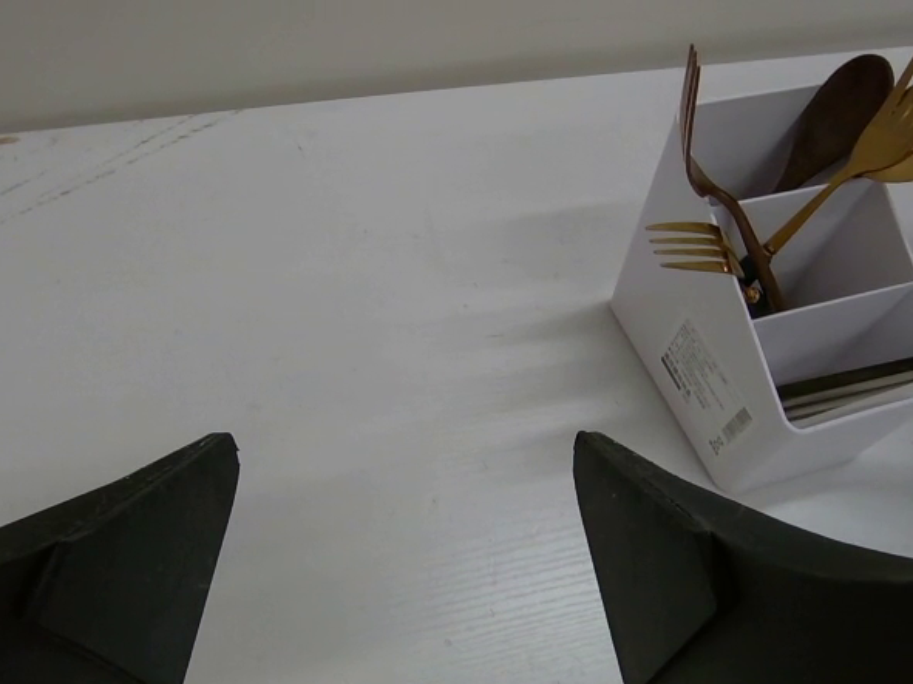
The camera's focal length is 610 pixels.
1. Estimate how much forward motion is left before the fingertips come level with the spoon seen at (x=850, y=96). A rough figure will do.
20 cm
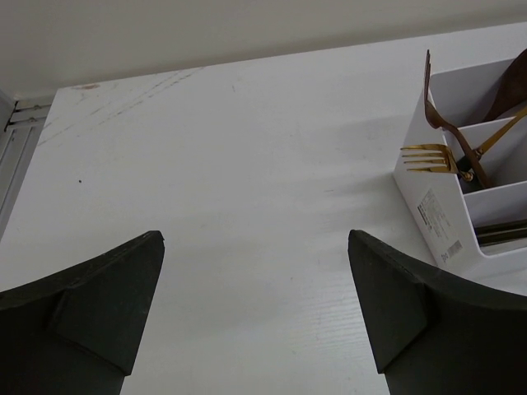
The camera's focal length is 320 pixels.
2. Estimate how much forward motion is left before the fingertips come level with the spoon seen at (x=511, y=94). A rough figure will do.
17 cm
